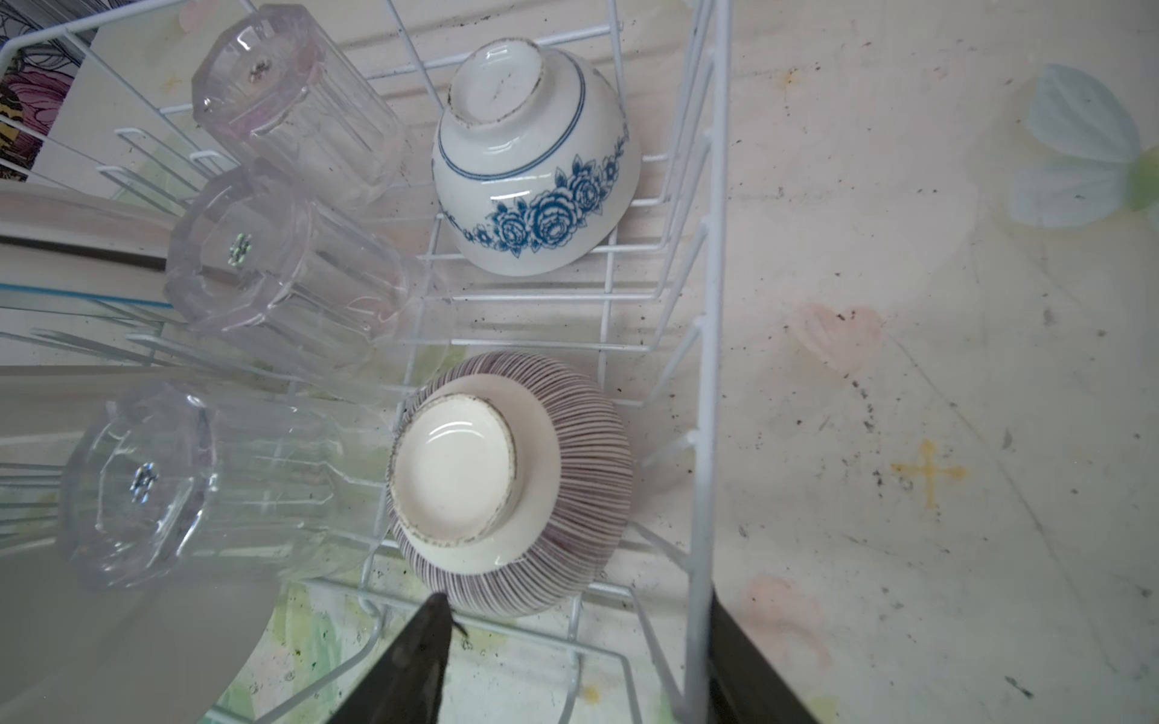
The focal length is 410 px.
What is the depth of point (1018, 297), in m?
0.178
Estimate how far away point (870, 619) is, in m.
0.166
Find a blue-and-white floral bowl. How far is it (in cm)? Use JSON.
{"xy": [537, 146], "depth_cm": 17.7}
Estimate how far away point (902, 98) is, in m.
0.213
